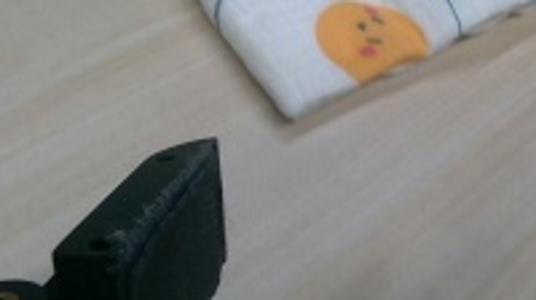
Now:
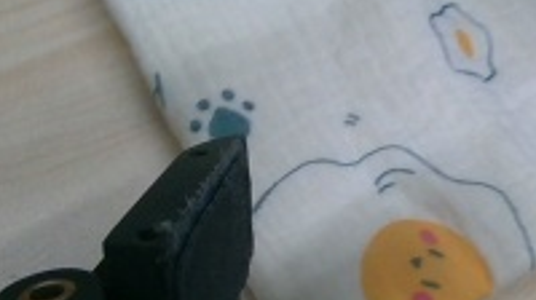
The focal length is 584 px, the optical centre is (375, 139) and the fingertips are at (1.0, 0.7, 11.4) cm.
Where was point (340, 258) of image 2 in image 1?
[299, 18]
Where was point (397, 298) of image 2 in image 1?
[347, 49]
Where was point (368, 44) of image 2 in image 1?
out of view
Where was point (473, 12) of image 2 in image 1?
out of view
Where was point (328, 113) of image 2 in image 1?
out of view
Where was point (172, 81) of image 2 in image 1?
out of view
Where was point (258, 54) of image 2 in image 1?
out of view
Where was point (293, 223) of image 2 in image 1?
out of view
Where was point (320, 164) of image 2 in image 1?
out of view
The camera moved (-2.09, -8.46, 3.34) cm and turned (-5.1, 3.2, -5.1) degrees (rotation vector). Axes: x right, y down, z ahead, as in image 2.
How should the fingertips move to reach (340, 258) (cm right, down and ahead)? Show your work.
Match in image 1: (299, 18)
Lens distortion: small
Without the rotation = (299, 18) rotated by (5.1, -3.2, 5.1) degrees = (277, -47)
Shift in y = -47 - 258 = -305 px
Pixels from centre = -47 - 139 = -186 px
Depth = (focal length × move down - pixels from centre × move ahead) / shift = (584 × (-8.46) - (-186) × 3.34) / (-305) = (-4940.64 - (-621.24)) / (-305) = -4319.4 / (-305) = 14.2 cm
Right of the camera = (x - centre x) × depth / focal length = (340 - 375) × 14.2 / 584 = -0.9 cm
Down from the camera = (y - centre y) × depth / focal length = (258 - 139) × 14.2 / 584 = 2.9 cm
Offset = (right, down, depth) - fingertips = (-0.9, 2.9, 14.2) - (1.0, 0.7, 11.4) = (-1.9, 2.2, 2.8) cm
Is that point where the fingertips would close? no
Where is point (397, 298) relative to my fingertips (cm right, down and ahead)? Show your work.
Match in image 1: (347, 49)
Lens distortion: small
Without the rotation = (347, 49) rotated by (5.1, -3.2, 5.1) degrees = (324, -9)
Shift in y = -9 - 298 = -307 px
Pixels from centre = -9 - 139 = -148 px
Depth = (focal length × move down - pixels from centre × move ahead) / shift = (584 × (-8.46) - (-148) × 3.34) / (-307) = (-4940.64 - (-494.32)) / (-307) = -4446.32 / (-307) = 14.5 cm
Right of the camera = (x - centre x) × depth / focal length = (397 - 375) × 14.5 / 584 = 0.5 cm
Down from the camera = (y - centre y) × depth / focal length = (298 - 139) × 14.5 / 584 = 3.9 cm
Offset = (right, down, depth) - fingertips = (0.5, 3.9, 14.5) - (1.0, 0.7, 11.4) = (-0.5, 3.2, 3.1) cm
Is that point where the fingertips would close? no
